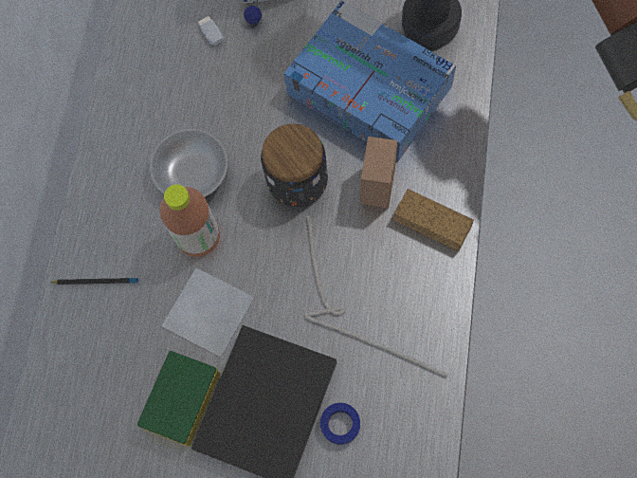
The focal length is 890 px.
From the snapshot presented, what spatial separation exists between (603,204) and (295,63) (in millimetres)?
1066

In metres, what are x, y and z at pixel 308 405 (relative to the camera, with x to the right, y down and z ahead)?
(-0.013, 0.215, 1.148)

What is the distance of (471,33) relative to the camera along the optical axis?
1.345 m

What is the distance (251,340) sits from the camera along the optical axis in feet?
3.869

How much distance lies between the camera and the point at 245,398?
1.155 metres

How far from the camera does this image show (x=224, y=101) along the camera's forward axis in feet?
4.358

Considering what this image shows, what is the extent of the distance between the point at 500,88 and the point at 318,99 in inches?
40.09

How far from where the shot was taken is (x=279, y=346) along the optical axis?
3.855 feet

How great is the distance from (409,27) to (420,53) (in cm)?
7.2

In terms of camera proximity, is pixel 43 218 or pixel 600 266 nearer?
pixel 43 218

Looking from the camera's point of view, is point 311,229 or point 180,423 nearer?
point 180,423

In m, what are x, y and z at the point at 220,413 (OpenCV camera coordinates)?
(-0.127, 0.225, 1.151)

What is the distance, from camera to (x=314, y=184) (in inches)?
47.59

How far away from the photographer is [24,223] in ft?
5.169

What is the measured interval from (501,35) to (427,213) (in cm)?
114.2

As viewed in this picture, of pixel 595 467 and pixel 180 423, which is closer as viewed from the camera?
pixel 180 423

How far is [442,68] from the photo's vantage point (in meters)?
1.258
